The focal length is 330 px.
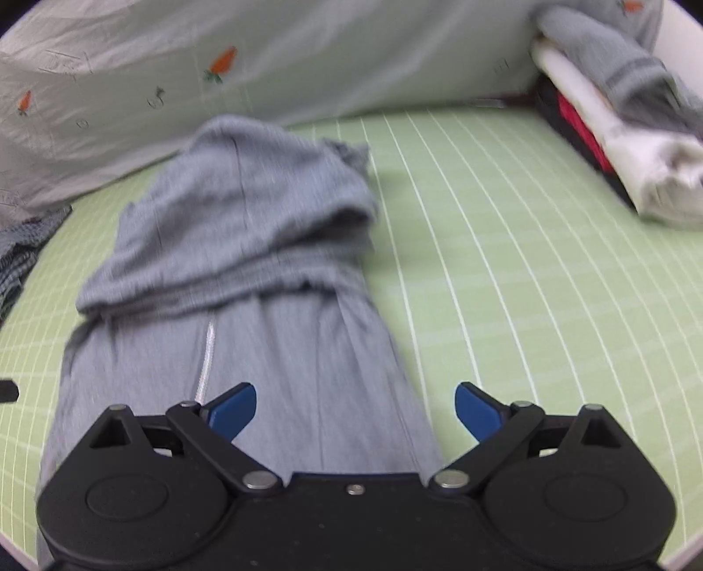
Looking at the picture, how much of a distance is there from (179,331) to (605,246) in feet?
1.378

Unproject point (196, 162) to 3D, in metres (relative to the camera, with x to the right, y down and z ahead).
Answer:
(-0.167, -0.141, 0.281)

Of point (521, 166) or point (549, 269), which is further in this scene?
point (521, 166)

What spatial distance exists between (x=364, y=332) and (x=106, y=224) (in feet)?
1.576

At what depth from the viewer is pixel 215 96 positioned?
0.412 m

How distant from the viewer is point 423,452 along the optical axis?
0.172m

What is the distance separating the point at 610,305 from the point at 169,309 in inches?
15.70

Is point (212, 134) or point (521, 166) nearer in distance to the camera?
point (212, 134)

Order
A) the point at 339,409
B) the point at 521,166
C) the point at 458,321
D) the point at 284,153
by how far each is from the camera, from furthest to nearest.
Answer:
the point at 521,166 → the point at 284,153 → the point at 458,321 → the point at 339,409

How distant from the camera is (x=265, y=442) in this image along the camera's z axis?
0.192 m

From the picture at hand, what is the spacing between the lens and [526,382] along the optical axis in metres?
0.200

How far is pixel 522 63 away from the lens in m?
0.394

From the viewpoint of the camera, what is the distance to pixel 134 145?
0.456 metres

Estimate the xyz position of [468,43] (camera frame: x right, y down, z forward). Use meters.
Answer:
(0.163, -0.387, 0.355)

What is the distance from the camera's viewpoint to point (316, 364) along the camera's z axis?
0.728 feet

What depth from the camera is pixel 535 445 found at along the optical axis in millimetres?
74

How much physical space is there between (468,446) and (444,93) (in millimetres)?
516

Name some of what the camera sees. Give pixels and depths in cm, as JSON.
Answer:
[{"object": "pale drawstring", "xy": [207, 360], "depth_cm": 23.2}]
